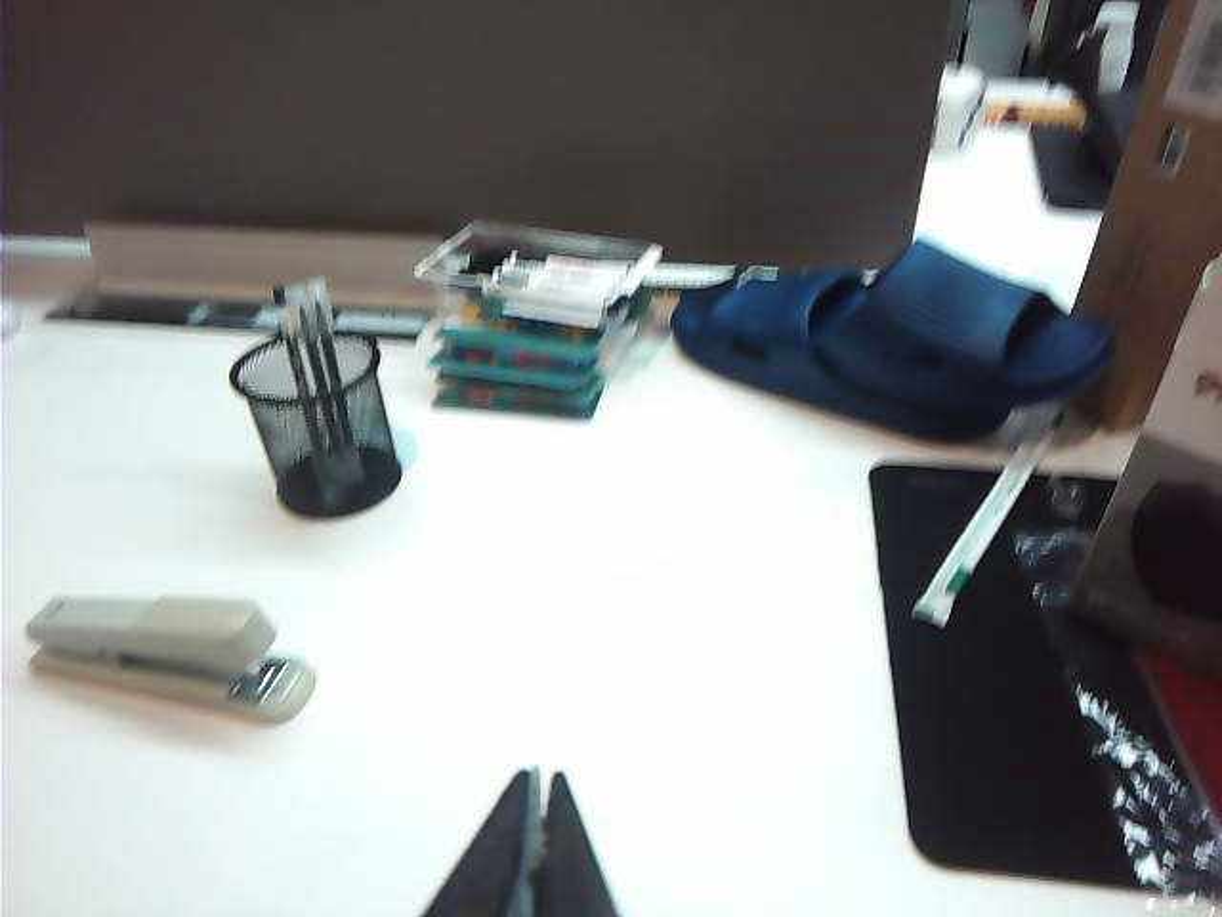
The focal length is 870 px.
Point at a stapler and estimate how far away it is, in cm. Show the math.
Pixel: (168, 658)
Opposite edges: (40, 610), (314, 676)
Apparent span = sqrt((314 - 40)**2 + (676 - 610)**2) = 282 px
Physical span ~ 15.3 cm
Depth = focal length * physical span / apparent span = 870 * 15.3 / 282 = 47.2 cm
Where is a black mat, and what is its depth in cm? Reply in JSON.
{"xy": [1012, 669], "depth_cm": 45.1}
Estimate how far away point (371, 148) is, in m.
0.783
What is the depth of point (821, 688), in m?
0.450
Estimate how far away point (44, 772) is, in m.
0.427
